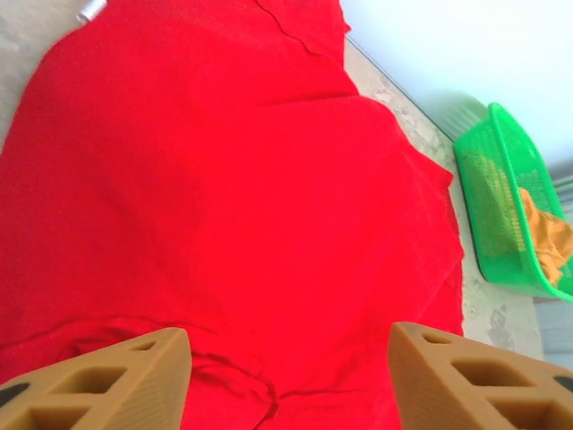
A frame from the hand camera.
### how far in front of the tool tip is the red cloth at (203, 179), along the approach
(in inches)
8.0 in.

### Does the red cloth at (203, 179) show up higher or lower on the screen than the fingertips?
Higher.

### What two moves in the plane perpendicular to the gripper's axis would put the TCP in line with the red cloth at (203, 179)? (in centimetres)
6.8 cm to the left, 3.1 cm down.

